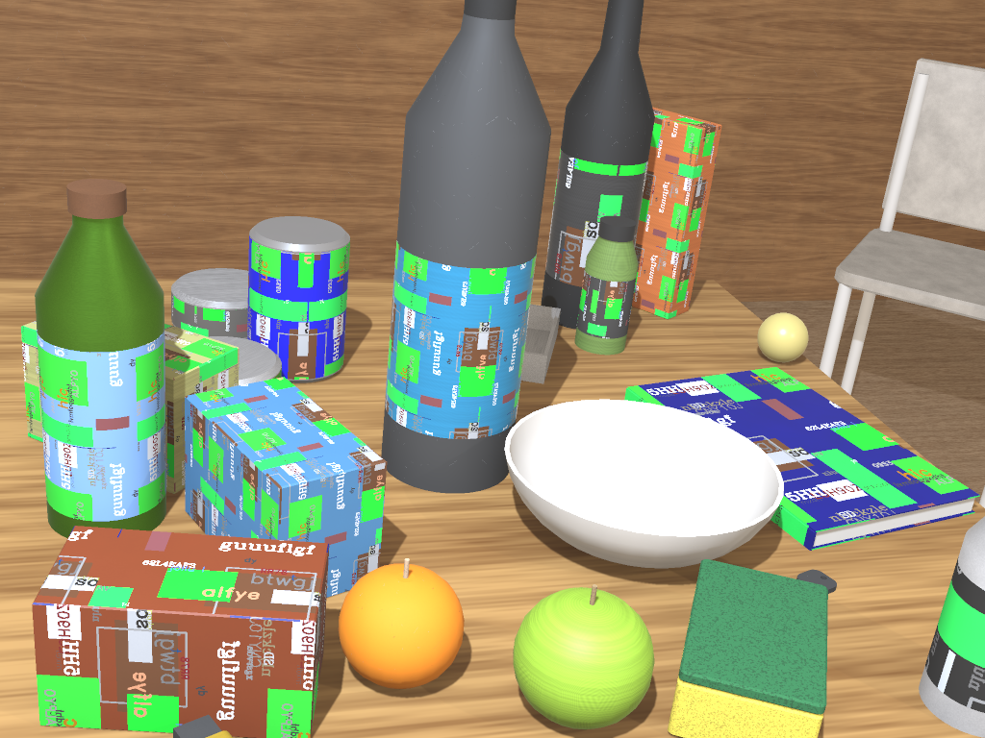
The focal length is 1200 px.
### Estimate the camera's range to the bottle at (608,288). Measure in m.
0.991 meters

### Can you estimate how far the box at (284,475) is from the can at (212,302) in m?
0.356 meters

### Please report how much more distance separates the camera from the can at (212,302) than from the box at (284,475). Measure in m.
0.320 meters

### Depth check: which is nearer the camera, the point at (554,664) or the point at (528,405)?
the point at (554,664)

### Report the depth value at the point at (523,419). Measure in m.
0.775 meters

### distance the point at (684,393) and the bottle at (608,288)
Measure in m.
0.120 meters

